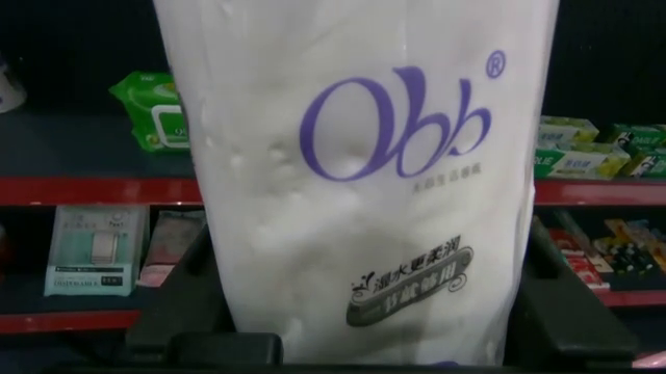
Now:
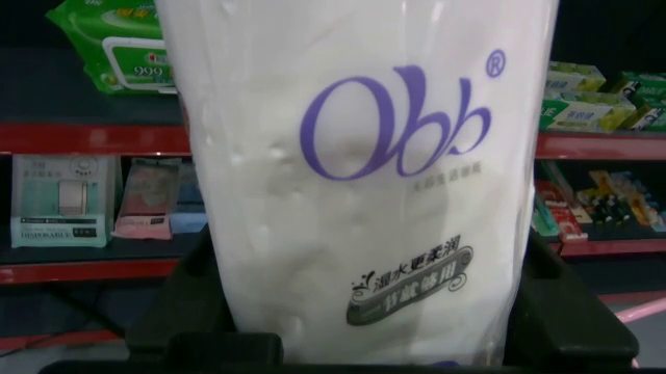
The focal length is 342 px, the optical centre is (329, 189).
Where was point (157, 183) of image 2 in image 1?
[181, 234]
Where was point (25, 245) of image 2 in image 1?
[56, 293]
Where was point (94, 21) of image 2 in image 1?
[147, 93]
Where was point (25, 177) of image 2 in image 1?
[64, 228]
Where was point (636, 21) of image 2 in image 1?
[624, 79]
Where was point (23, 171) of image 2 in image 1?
[63, 223]
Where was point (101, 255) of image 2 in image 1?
[125, 303]
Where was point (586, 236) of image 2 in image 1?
[608, 286]
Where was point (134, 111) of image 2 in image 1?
[172, 166]
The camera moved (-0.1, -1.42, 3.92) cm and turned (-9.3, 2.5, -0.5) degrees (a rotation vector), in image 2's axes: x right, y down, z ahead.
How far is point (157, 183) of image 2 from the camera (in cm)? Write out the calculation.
Same point in image 1: (181, 234)
Lens distortion: small
Without the rotation = (181, 234) rotated by (9.3, -2.5, 0.5) degrees = (164, 177)
Parallax in x = 164 − 157 = 7 px, too small to triangulate
Estimated depth ≈ 81.6 cm
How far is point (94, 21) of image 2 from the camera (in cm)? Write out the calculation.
Same point in image 1: (147, 93)
Lens distortion: small
Without the rotation = (147, 93) rotated by (9.3, -2.5, 0.5) degrees = (116, 24)
Parallax in x = 116 − 94 = 22 px
Pixels from centre = 116 − 329 = -213 px
Depth = (focal length × move right − pixels from centre × move ahead) ÷ parallax = (342 × (-0.1) − (-213) × 3.92) ÷ 22 = (-34.2 − (-834.96)) ÷ 22 = 800.76 ÷ 22 = 36.4 cm
